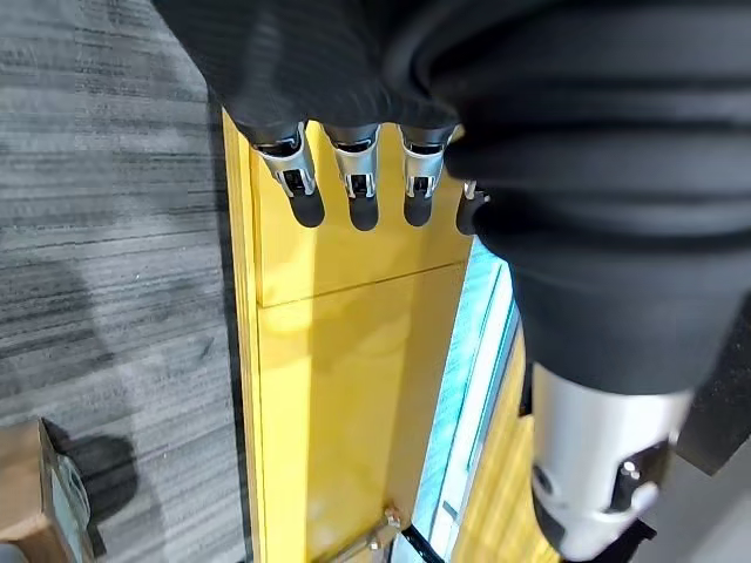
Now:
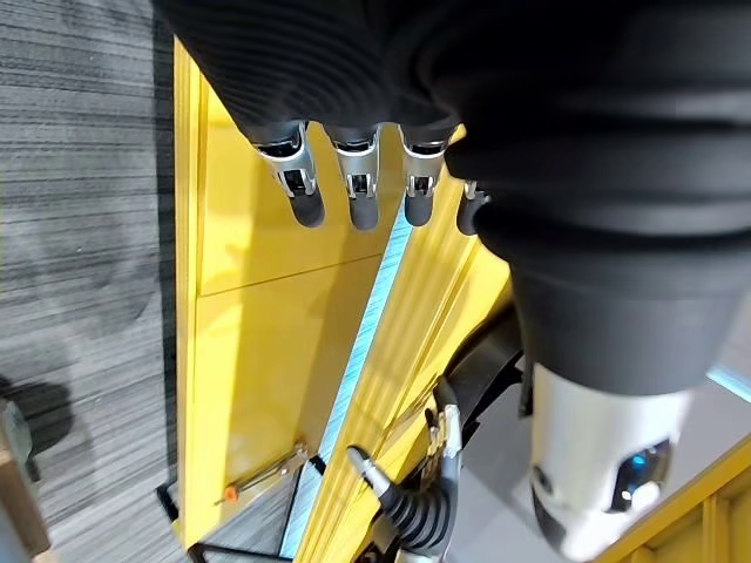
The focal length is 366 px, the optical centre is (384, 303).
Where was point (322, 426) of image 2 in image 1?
[413, 487]
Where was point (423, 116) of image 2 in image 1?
on the gripper
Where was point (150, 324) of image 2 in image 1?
[217, 363]
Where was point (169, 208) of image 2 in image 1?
[230, 226]
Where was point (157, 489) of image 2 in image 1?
out of view
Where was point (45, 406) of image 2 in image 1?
[107, 464]
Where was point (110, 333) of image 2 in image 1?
[175, 375]
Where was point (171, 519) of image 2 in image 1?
out of view
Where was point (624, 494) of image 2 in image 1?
on the gripper
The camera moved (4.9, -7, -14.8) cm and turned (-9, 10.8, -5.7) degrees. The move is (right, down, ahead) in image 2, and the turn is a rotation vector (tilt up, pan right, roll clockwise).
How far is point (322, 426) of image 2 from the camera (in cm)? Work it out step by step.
Match in image 1: (413, 487)
Lens distortion: small
With the camera's turn undone = (413, 487) rotated by (9, -10.8, 5.7) degrees = (329, 419)
Parallax in x = 329 - 322 = 7 px, too small to triangulate
Depth by eye ~ 120.7 cm
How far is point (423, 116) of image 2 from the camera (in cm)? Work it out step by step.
Match in image 1: it moves with the camera, so can't triangulate
Depth by eye ~ 8.6 cm
